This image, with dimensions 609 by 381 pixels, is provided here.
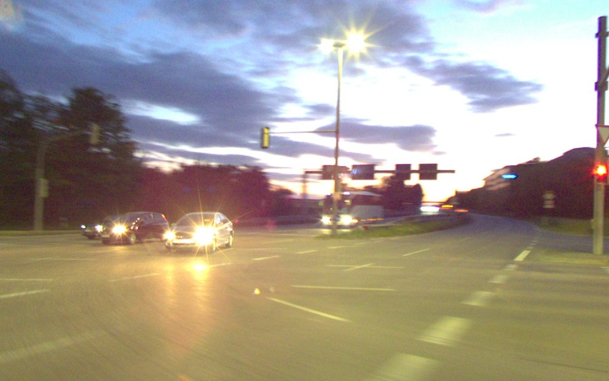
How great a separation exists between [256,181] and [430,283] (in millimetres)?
54318

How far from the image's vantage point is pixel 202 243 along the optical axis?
56.2 feet

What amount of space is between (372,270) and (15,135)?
40781mm

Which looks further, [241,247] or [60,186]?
[60,186]

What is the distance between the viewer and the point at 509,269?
13.3 meters

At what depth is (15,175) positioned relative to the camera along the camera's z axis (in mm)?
39313

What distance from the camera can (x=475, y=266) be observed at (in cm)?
1408

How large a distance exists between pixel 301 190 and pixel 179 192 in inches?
985

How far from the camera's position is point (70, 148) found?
42242 millimetres

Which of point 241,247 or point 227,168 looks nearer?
point 241,247

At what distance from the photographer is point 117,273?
37.8ft

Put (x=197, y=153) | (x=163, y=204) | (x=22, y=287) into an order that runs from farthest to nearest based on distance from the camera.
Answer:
(x=197, y=153)
(x=163, y=204)
(x=22, y=287)

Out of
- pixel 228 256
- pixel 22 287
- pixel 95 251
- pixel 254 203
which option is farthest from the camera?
pixel 254 203

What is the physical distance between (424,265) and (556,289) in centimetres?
464

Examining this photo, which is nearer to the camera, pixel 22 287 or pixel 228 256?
pixel 22 287

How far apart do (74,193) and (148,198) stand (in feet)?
29.4

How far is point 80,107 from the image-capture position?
133 feet

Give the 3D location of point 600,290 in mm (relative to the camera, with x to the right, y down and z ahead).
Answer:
(5693, 1879, 9693)

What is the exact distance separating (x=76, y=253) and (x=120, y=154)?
2974cm

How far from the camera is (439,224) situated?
1724 inches

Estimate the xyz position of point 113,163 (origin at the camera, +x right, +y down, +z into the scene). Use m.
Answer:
(-18.55, -2.56, 45.49)

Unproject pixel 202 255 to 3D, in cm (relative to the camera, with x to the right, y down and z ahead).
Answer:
(-368, 224, 1698)

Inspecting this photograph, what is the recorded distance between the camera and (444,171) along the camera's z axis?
64571 mm
